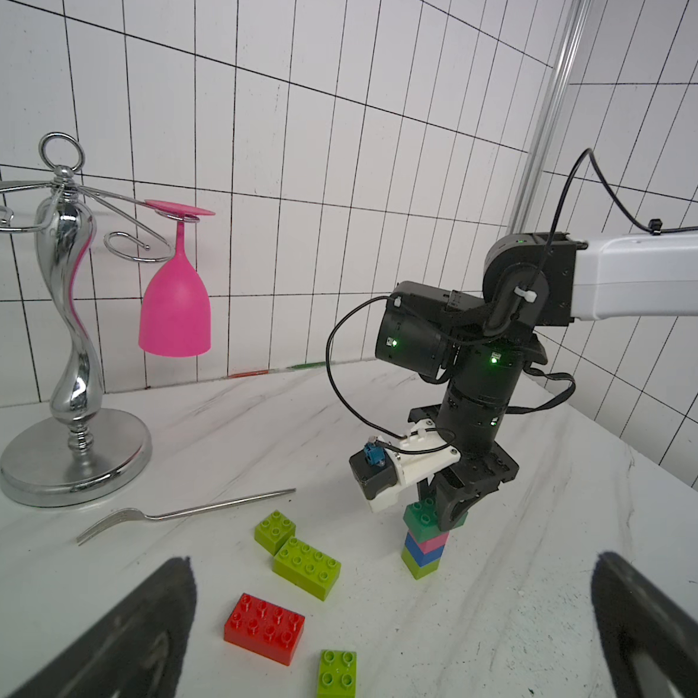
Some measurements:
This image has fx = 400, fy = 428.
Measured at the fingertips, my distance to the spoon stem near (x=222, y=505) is 427 mm.
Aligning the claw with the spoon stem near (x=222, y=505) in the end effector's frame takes 186 mm to the left and 274 mm down.
